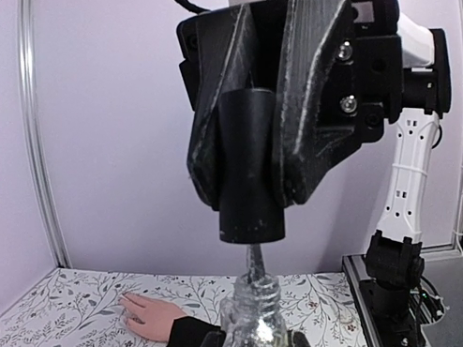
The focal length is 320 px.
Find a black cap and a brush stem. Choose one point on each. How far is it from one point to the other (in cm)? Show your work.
Black cap: at (252, 171), depth ≈ 7.0 cm
Brush stem: at (254, 262), depth ≈ 7.9 cm
Difference in the image plane ≈ 2.2 cm
Depth difference = 7.9 - 7.0 = 0.9 cm
Straight-line distance = sqrt(difference in the image plane^2 + depth difference^2) = sqrt(2.2^2 + 0.9^2) = 2.4 cm
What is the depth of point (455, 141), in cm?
60.4
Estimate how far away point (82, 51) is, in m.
0.613
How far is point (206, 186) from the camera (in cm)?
7.4
